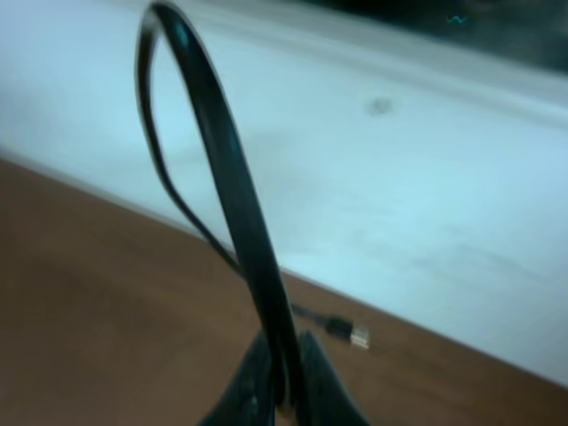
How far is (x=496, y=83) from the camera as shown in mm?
358

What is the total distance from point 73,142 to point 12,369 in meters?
0.363

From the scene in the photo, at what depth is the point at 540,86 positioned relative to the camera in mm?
354

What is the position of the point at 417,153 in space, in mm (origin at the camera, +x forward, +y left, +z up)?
(417, -146, 65)

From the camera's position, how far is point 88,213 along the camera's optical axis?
687mm

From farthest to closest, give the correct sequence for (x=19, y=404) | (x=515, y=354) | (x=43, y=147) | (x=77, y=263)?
(x=43, y=147) → (x=77, y=263) → (x=515, y=354) → (x=19, y=404)

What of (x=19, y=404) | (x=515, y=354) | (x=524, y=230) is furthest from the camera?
(x=515, y=354)

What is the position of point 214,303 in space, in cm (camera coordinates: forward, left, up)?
(59.0, 10.5, -13.8)

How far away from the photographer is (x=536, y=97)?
350mm

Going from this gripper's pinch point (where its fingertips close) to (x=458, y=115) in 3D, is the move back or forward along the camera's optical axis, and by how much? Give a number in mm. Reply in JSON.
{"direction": "forward", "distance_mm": 280}

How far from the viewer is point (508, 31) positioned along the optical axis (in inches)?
14.36

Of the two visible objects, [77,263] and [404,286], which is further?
[77,263]

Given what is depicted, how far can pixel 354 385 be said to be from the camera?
52.6 centimetres

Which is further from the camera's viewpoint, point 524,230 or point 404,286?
point 404,286

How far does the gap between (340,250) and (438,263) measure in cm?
13.7

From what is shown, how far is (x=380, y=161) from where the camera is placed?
1.451 ft

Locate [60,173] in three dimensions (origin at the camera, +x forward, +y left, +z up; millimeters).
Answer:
(739, 426, 76)

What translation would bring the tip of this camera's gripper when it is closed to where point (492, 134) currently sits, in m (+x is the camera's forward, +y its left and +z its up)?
(0.278, -0.204, 0.112)

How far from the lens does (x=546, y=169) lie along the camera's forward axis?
37.3cm

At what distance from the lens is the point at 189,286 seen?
605mm

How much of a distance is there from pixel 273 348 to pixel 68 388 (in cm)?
52.1

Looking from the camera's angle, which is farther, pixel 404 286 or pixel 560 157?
pixel 404 286

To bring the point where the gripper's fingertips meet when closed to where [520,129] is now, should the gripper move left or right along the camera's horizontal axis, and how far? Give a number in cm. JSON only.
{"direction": "right", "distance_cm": 22.4}

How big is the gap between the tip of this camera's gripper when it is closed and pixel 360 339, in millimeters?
516

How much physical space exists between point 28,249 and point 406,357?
613 millimetres

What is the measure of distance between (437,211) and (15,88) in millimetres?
677

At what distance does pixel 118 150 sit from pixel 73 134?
0.092 metres
